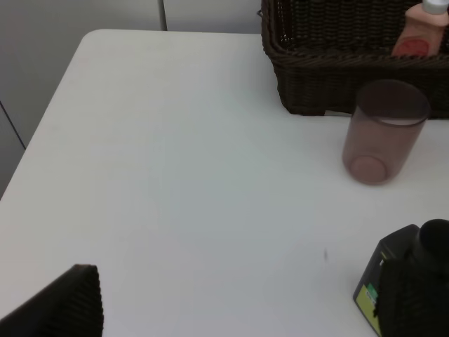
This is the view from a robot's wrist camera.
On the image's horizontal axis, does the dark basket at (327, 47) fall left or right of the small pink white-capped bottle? Left
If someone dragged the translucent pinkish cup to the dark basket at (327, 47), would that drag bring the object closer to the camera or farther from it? Farther
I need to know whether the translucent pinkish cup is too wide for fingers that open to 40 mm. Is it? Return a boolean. True
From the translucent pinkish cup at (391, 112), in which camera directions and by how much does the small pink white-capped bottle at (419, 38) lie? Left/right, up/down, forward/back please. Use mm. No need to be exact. 73 mm right, 101 mm up and 106 mm forward
